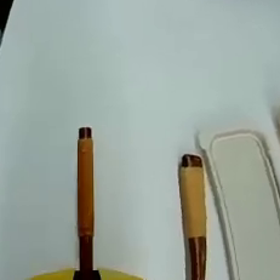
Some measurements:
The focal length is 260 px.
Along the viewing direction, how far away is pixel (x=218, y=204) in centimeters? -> ~16.5cm.
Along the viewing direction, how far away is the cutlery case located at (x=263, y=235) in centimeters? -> ~16.0cm.
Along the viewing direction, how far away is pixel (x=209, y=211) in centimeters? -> ~16.3cm.
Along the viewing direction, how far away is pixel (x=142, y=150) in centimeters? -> ~17.6cm.
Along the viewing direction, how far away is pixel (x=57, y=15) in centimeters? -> ~22.8cm.
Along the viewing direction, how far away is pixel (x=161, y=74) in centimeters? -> ~20.6cm.
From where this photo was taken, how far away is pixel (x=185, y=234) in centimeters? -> ~15.6cm.
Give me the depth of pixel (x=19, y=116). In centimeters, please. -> ~17.6cm.
